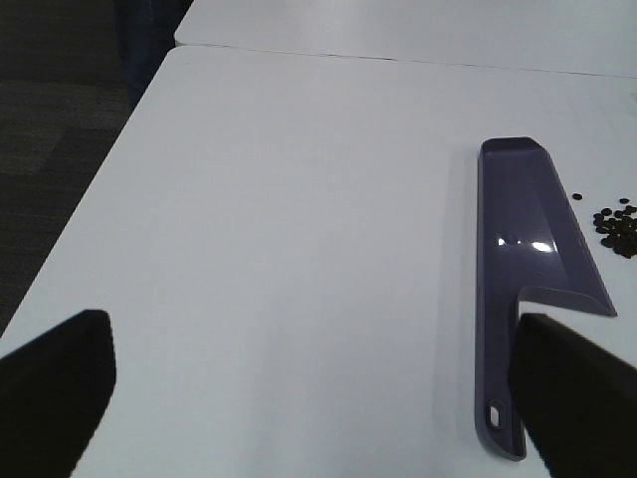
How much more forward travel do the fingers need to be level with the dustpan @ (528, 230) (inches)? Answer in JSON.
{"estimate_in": 12.3}
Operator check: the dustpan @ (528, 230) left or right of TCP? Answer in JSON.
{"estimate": "right"}
